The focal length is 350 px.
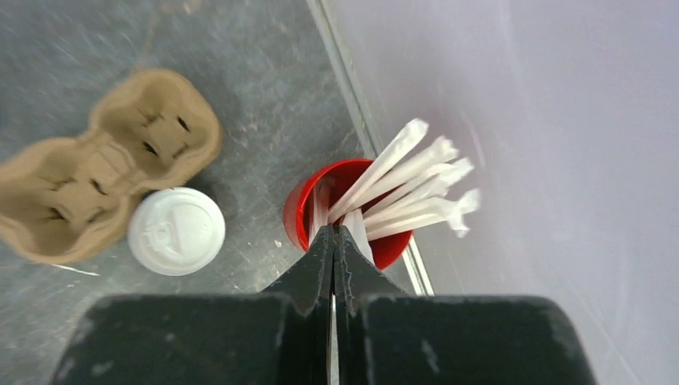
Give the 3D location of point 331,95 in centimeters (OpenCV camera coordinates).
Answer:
(-0.9, -13.3, 46.6)

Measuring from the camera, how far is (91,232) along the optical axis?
0.324 metres

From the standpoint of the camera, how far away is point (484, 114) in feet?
0.990

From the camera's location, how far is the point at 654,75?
0.595 feet

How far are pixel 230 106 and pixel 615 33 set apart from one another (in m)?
0.376

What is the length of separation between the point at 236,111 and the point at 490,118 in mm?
294

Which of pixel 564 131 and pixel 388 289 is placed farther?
pixel 564 131

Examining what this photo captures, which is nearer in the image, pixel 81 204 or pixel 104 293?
pixel 81 204

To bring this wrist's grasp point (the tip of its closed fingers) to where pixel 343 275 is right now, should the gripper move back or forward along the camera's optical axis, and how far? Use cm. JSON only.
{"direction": "back", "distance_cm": 6.0}

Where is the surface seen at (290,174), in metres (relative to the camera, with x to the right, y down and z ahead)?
(-0.061, -0.025, 0.445)

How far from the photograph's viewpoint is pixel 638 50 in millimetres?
184

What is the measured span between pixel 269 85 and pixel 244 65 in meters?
0.039

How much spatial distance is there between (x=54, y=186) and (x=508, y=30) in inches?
17.12

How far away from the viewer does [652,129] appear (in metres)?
0.190

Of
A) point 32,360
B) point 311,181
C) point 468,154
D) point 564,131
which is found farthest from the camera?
point 32,360

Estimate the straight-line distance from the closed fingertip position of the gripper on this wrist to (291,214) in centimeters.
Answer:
24.2

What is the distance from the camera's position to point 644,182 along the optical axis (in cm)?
20.3

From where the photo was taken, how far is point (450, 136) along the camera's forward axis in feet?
1.179

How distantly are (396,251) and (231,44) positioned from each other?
32.9 cm

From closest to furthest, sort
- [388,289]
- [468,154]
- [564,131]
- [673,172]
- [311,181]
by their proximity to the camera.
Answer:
[388,289], [673,172], [564,131], [311,181], [468,154]

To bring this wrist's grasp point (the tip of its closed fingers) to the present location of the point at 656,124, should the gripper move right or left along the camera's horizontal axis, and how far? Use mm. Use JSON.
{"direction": "right", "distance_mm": 176}

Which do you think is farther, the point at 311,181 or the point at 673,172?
the point at 311,181

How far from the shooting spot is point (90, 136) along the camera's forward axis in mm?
327

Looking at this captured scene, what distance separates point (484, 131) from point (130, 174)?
13.20 inches

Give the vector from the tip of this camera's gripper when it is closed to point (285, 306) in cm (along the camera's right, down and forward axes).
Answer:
(-0.4, -0.5, -11.5)

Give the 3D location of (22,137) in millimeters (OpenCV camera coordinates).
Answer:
(-344, -61, 374)

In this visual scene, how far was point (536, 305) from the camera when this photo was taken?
0.033 meters
